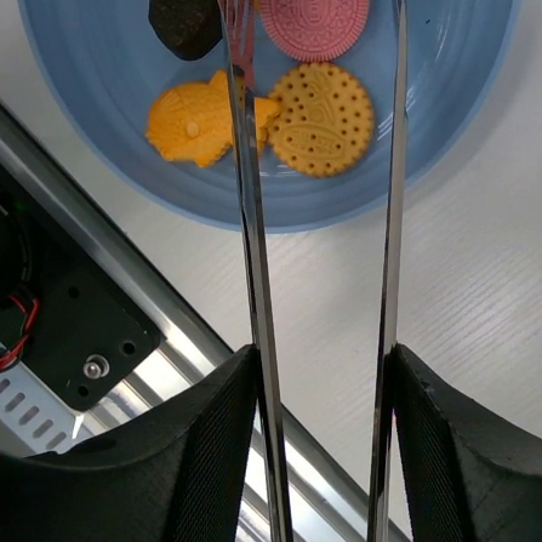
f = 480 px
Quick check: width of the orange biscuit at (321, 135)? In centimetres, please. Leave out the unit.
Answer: 4.1
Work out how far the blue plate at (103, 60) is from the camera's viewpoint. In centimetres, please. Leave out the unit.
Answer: 20.8
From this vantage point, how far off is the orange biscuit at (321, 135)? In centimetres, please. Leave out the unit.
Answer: 20.0
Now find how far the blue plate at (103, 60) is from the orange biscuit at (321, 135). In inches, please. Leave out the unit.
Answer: 4.1
